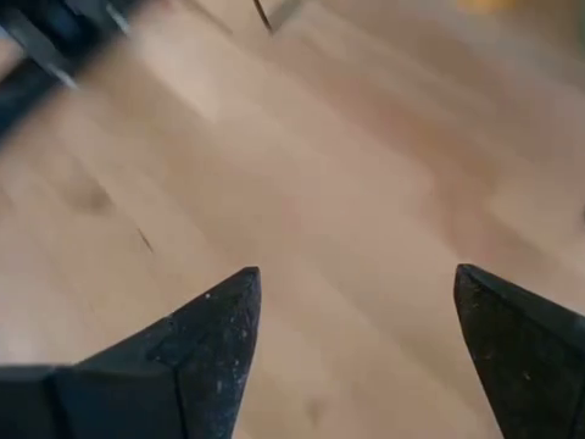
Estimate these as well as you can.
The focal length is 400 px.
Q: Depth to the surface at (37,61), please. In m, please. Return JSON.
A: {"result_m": 0.576}
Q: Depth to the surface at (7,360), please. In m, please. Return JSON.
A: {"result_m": 0.462}
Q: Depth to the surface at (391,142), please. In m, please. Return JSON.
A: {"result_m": 0.393}
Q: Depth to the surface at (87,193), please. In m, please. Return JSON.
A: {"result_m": 0.507}
